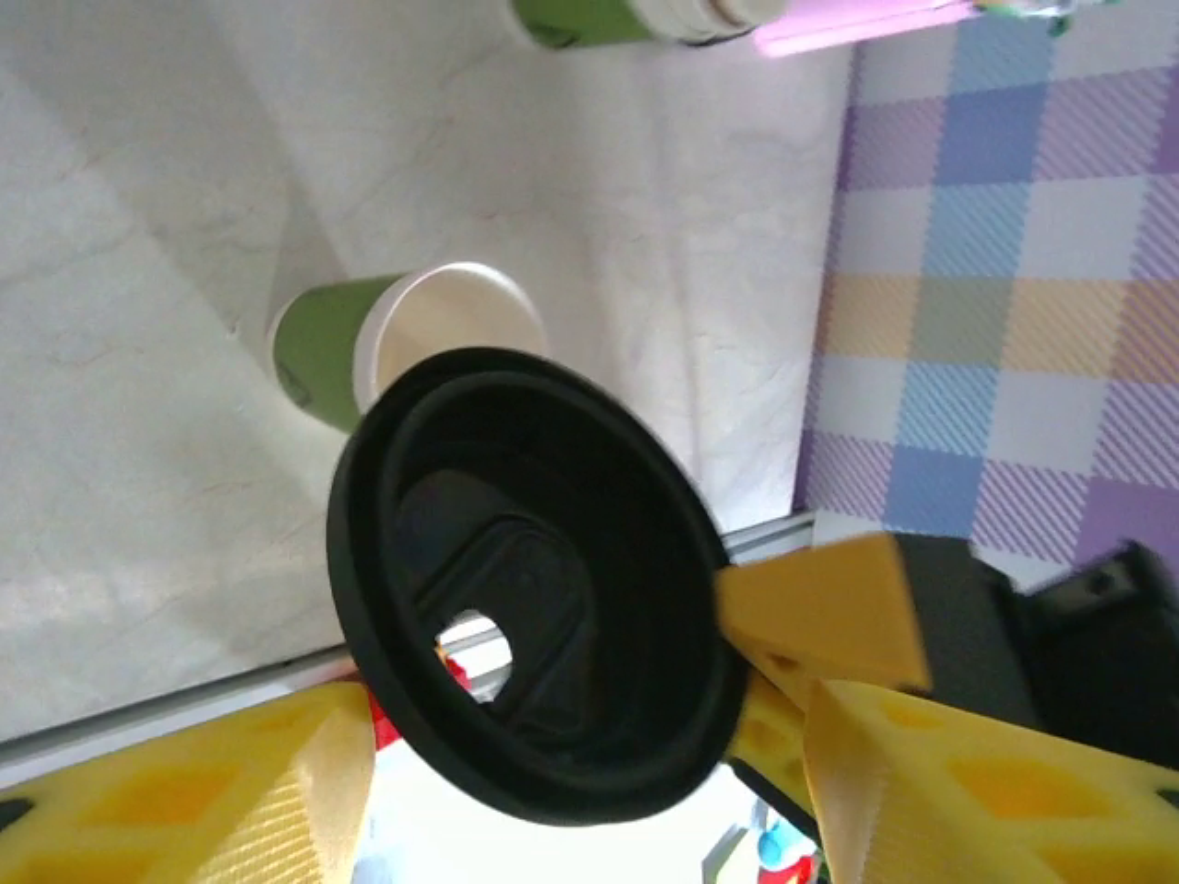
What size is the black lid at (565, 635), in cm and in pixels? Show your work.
True span ≈ 8.4 cm
Edge pixels: (385, 394), (685, 795)
Span in the image = √((685 - 385)² + (795 - 394)²) = 501 px
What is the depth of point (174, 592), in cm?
31.8
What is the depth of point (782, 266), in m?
0.672
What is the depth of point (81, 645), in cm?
29.4
